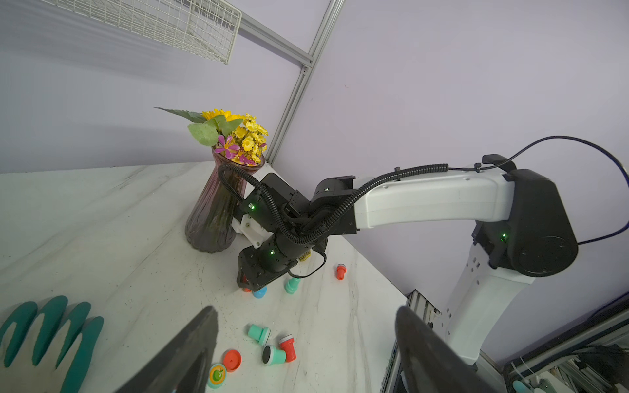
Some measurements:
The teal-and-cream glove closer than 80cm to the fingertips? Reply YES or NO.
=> YES
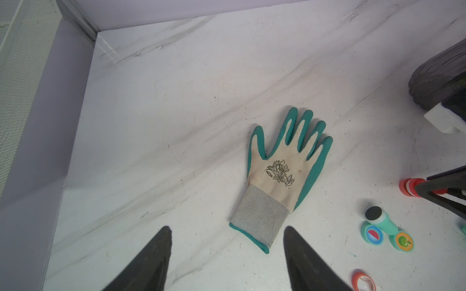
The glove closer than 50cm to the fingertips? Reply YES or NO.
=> YES
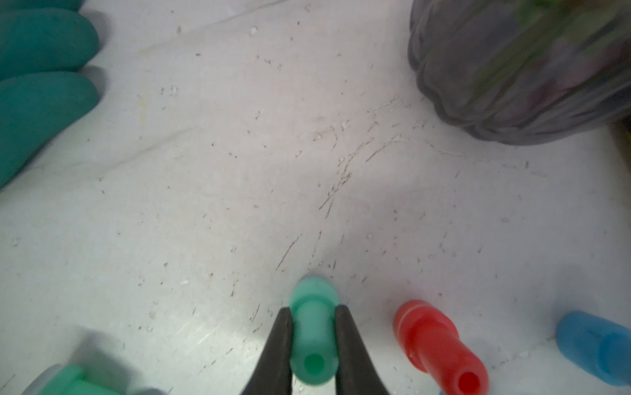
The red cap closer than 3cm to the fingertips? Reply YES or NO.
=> NO
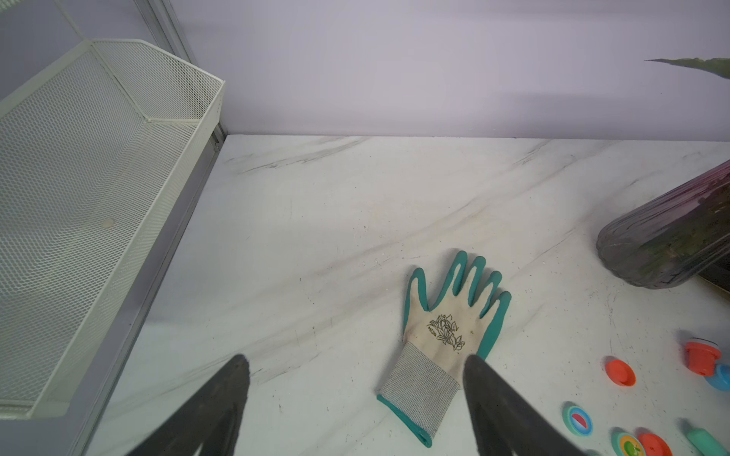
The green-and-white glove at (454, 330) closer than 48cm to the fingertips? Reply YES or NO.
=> YES
